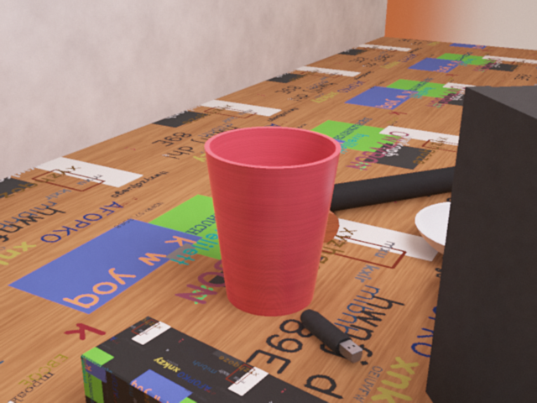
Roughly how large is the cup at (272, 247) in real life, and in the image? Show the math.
True size ≈ 12.9 cm
Endpoints: (272, 127), (272, 316)
Size in pixels = 316 - 127 = 189 px
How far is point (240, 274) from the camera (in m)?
0.417
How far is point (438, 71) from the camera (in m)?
1.192
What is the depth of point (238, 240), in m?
0.405
